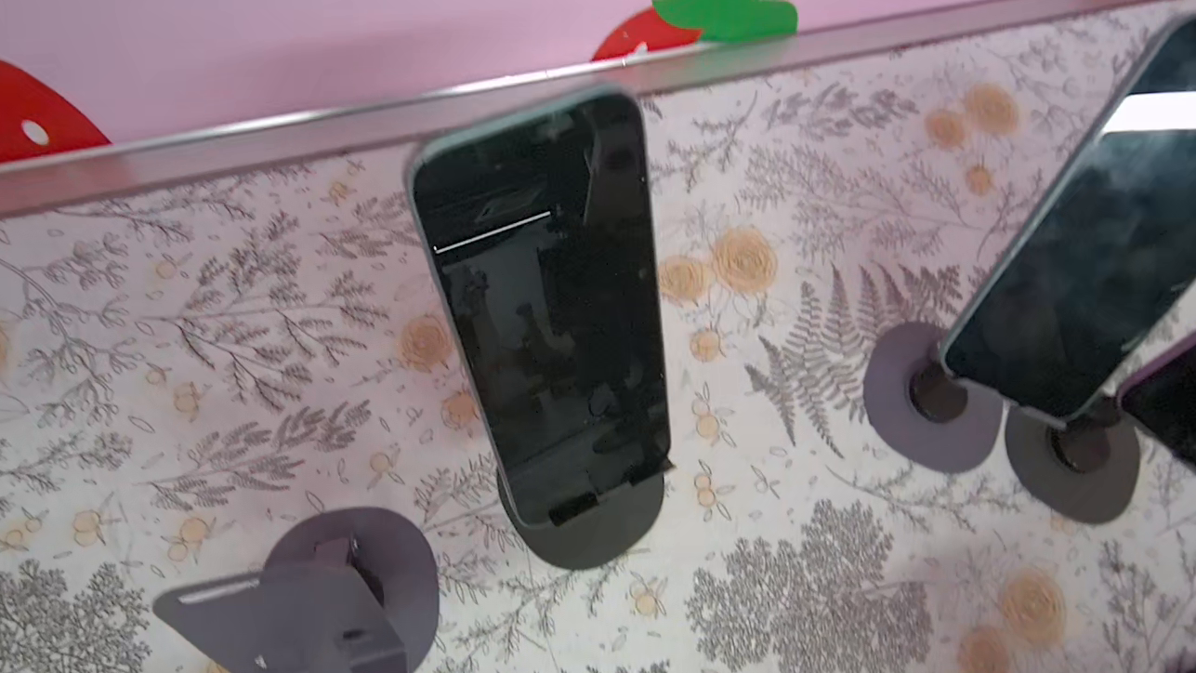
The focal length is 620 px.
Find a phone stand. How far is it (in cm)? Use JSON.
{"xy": [320, 630], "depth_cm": 22.4}
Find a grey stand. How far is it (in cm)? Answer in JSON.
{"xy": [1076, 468], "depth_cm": 35.8}
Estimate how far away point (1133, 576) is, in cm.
35.1
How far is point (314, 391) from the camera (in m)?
0.322
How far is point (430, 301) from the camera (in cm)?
34.2
